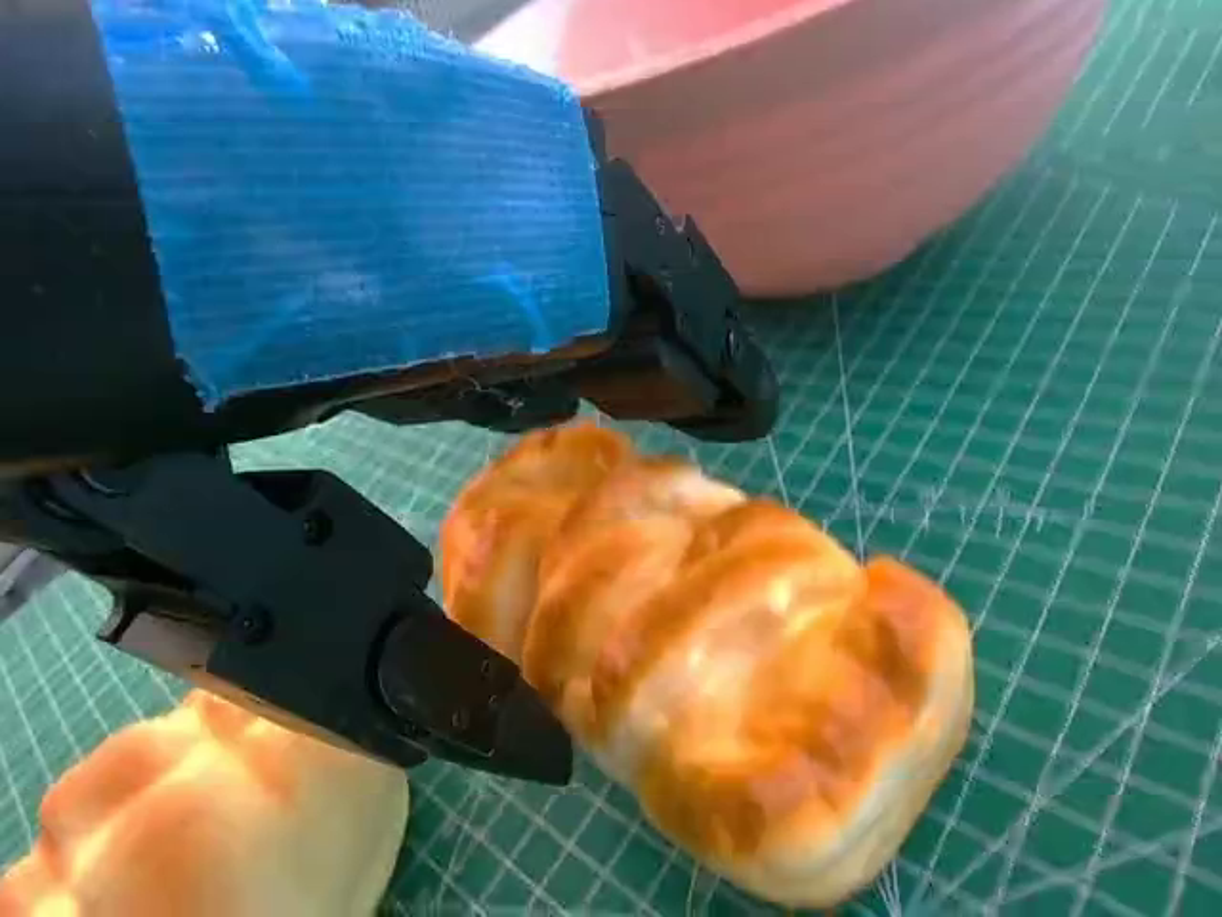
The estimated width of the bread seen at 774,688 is 5.4 cm.
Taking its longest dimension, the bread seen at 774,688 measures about 10.7 cm.
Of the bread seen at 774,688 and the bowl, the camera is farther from the bowl.
